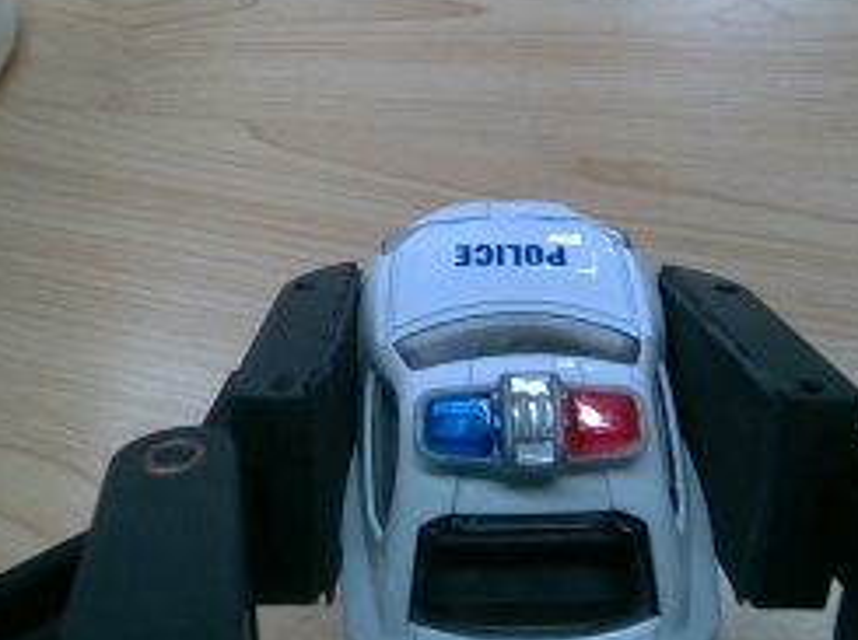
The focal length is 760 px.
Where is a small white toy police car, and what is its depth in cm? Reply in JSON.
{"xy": [530, 578], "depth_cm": 7.6}
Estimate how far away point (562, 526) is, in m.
0.076
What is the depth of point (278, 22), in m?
0.230
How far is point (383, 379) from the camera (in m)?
0.086
